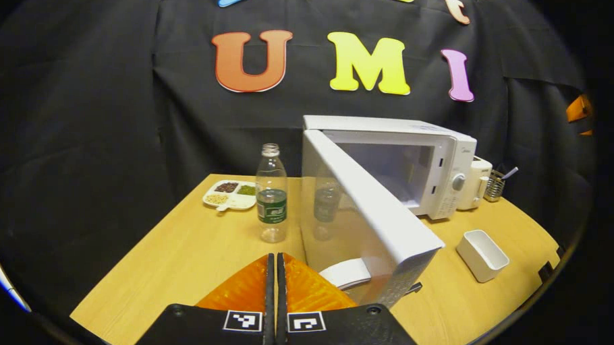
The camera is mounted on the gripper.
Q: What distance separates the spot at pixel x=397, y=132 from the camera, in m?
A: 0.40 meters.
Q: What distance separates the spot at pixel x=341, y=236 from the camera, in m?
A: 0.18 meters.
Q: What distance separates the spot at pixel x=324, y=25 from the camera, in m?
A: 0.68 meters.
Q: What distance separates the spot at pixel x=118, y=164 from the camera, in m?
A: 0.54 meters.
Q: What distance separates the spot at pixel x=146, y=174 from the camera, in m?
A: 0.66 meters.
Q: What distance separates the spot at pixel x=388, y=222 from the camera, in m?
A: 0.12 meters.
